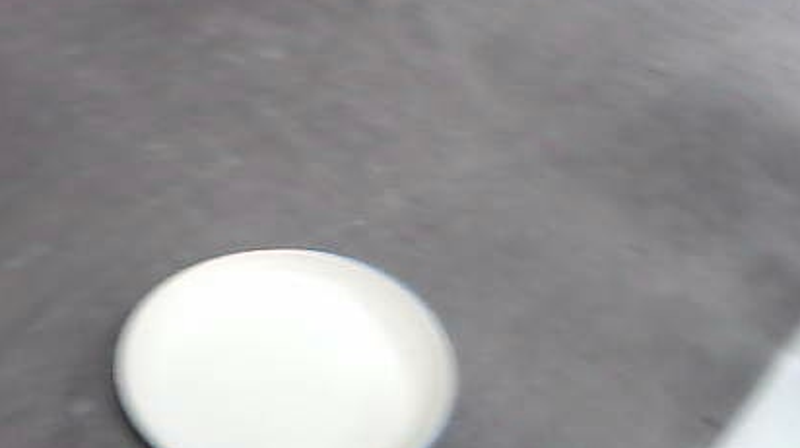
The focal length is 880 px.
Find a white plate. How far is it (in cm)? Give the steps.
Pixel: (280, 373)
Opposite edges: (115, 378), (455, 378)
Size in pixels = 455 - 115 = 340 px
Actual size: about 21.4 cm
Distance = focal length * actual size / size in pixels = 880 * 21.4 / 340 = 55.4 cm
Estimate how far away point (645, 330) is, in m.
0.63
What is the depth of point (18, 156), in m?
0.69
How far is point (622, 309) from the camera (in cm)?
64.4
